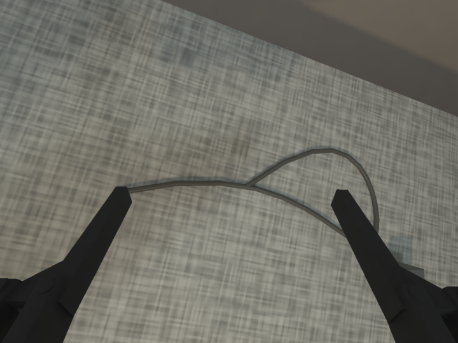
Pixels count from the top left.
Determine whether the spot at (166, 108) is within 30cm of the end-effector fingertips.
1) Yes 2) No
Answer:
1
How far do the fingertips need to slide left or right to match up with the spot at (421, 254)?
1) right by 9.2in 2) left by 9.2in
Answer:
1
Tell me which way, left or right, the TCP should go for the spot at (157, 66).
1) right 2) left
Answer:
2
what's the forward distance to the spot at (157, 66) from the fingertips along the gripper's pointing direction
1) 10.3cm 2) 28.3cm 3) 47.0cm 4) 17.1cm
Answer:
4
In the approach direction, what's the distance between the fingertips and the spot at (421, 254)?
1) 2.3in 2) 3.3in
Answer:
2
